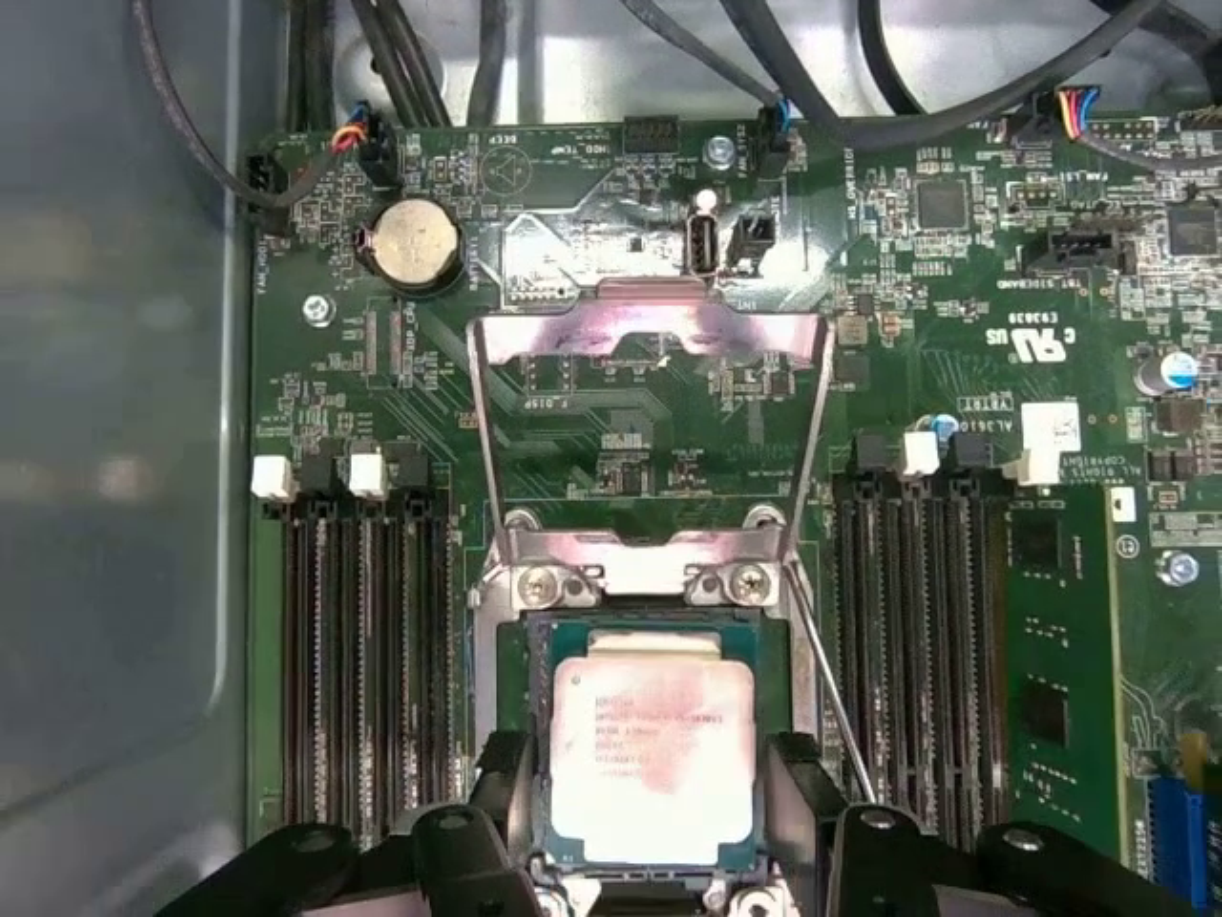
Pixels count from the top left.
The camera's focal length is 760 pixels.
How wide is the chip at pixel (940, 195), for grasping purposes? Give it in centimeters.
1.2 cm
Depth estimate for the chip at pixel (940, 195), please.
A. 8.7 cm
B. 17.6 cm
B
